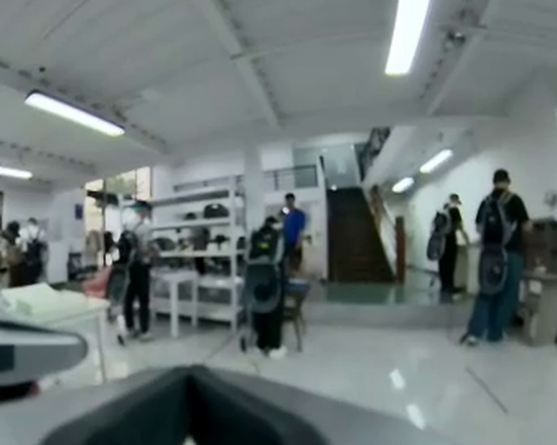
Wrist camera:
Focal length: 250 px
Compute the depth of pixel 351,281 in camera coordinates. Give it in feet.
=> About 17.0 feet.
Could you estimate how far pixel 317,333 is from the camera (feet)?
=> Close to 9.8 feet.
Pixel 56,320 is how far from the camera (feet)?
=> Maybe 2.7 feet.
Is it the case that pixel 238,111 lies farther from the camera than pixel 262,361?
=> Yes.
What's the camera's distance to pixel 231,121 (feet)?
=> Depth: 11.7 feet.
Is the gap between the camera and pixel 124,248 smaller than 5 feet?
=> No.
